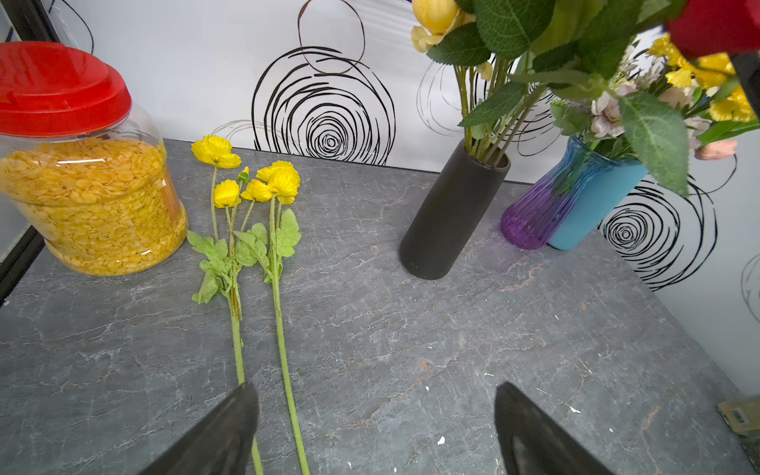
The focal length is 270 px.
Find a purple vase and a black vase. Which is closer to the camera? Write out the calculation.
Purple vase: at (531, 220), depth ≈ 55.2 cm
Black vase: at (465, 187), depth ≈ 33.8 cm
Depths: 33.8 < 55.2
Answer: black vase
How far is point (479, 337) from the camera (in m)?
0.420
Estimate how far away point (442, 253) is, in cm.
41.5
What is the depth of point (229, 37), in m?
0.455
